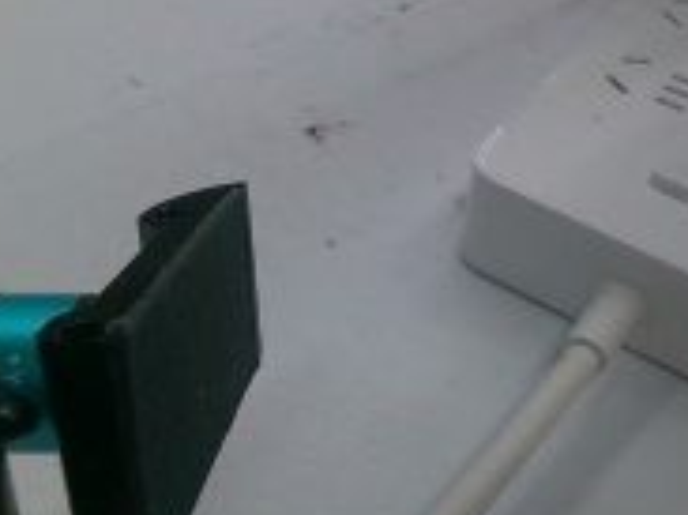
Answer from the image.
Need the closer of pixel column 351, row 43 and pixel column 674, row 340 to the camera. -> pixel column 674, row 340
Need the closer of pixel column 92, row 325 and pixel column 35, row 287 to the camera. -> pixel column 92, row 325
Need the closer of pixel column 295, row 95 and pixel column 366, row 5 to the camera. -> pixel column 295, row 95
Pixel column 298, row 99 — depth in m? Number only. -> 0.245
